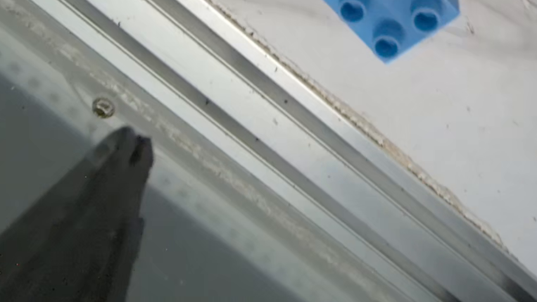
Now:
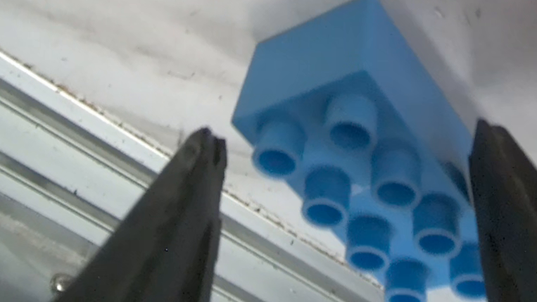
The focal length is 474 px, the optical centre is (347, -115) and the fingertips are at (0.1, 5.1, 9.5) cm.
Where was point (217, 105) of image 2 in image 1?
out of view
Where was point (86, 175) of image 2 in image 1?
[128, 7]
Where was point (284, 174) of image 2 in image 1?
out of view
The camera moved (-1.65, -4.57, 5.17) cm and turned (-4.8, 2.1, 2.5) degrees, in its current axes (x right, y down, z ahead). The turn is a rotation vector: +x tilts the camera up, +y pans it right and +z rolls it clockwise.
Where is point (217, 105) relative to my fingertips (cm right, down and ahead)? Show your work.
Same point in image 1: out of view, so can't triangulate
Depth ~ 11.6 cm
Right of the camera ~ -3.2 cm
Down from the camera ~ 5.0 cm
From the fingertips = (right, down, depth) - fingertips = (-3.2, 5.0, 11.6) - (0.1, 5.1, 9.5) = (-3.3, -0.1, 2.1) cm
Between the fingers? no
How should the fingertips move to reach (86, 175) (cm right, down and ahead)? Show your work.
Same point in image 1: (128, 7)
Lens distortion: small
Corrected for the turn = (128, 7) rotated by (4.8, -2.1, -2.5) degrees = (116, -23)
Parallax in y = -23 - 175 = -198 px
Pixels from centre = -23 - (-115) = 92 px
Depth = (focal length * move down - pixels from centre * move ahead) / parallax = (474 * (-4.57) - 92 * 5.17) / (-198) = (-2166.18 - 475.64) / (-198) = -2641.82 / (-198) = 13.3 cm
Right of the camera ~ -7.3 cm
Down from the camera ~ 7.6 cm
From the fingertips = (right, down, depth) - fingertips = (-7.3, 7.6, 13.3) - (0.1, 5.1, 9.5) = (-7.4, 2.5, 3.8) cm
Between the fingers? no
